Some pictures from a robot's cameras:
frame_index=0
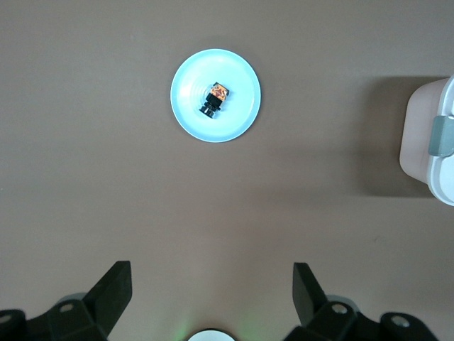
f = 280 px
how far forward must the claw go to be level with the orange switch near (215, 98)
40.9cm
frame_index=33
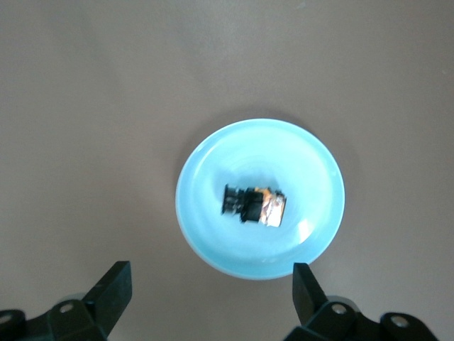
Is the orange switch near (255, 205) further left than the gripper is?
nope
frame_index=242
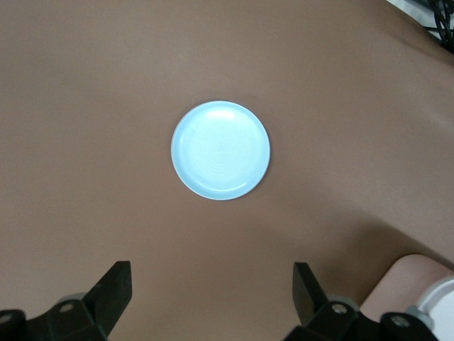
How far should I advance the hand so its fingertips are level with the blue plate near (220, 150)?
37.9cm
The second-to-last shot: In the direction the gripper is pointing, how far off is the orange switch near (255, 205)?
13.7cm
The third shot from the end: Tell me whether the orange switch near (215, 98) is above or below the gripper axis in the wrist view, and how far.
up: 17.7cm
